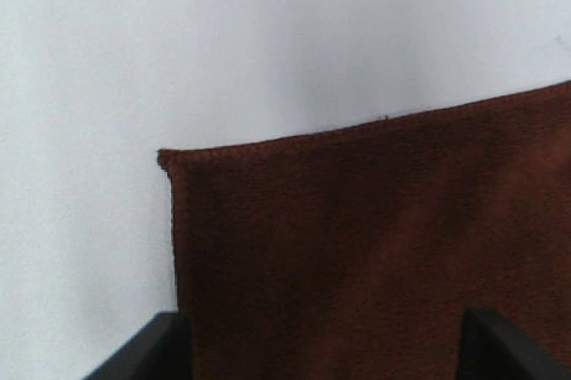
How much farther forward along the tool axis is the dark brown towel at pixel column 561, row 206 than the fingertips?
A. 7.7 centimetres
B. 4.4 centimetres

A

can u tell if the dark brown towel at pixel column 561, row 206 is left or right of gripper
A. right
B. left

A

